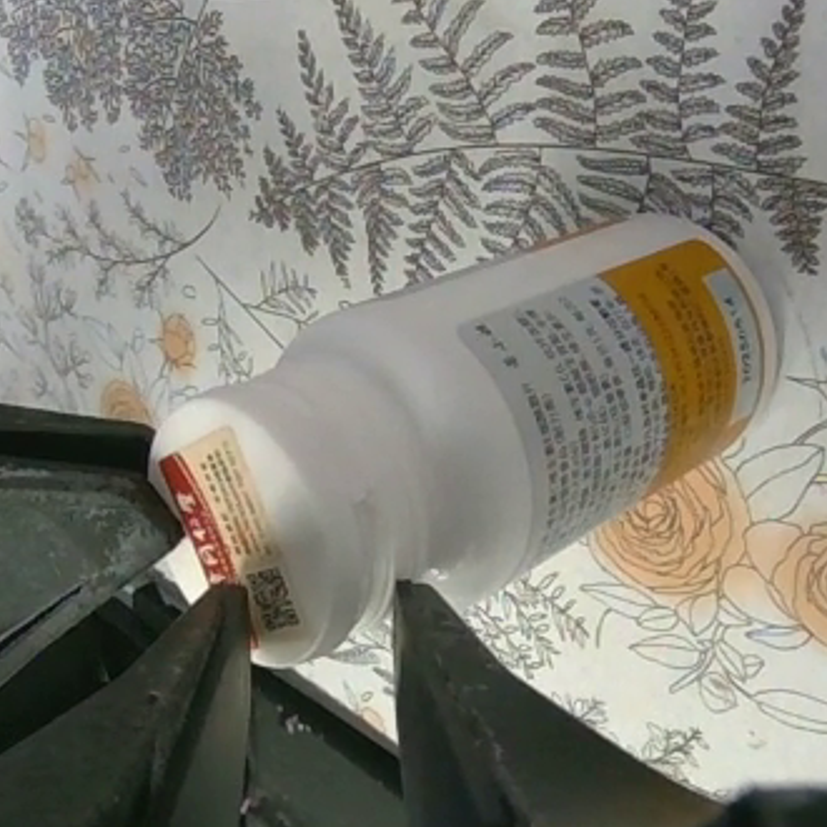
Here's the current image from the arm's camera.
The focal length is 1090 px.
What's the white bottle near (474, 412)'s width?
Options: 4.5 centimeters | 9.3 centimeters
4.5 centimeters
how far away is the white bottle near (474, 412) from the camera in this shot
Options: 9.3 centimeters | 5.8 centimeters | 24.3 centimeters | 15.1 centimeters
15.1 centimeters
